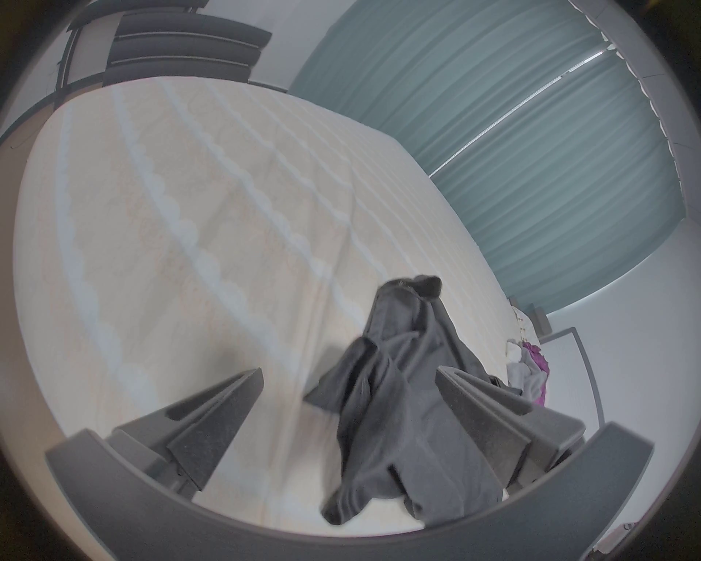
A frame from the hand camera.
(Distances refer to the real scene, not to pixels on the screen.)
The estimated distance from the spot at pixel 299,439 to the spot at pixel 297,371 is 45mm.
Checking the spot at pixel 429,226 against the spot at pixel 297,371, the farther from the camera turns out to be the spot at pixel 429,226.
In terms of distance to the camera, between the spot at pixel 457,263 and the spot at pixel 257,267 the larger belongs to the spot at pixel 457,263.
The vector from the spot at pixel 457,263 to the spot at pixel 257,267 has a length of 519mm.
From the spot at pixel 429,226 to the spot at pixel 504,203 it is 1234mm.
From the camera's viewpoint, the closer of the spot at pixel 504,203 and the spot at pixel 299,439 is the spot at pixel 299,439.
The z-distance from the camera to the spot at pixel 417,297 is 204mm.
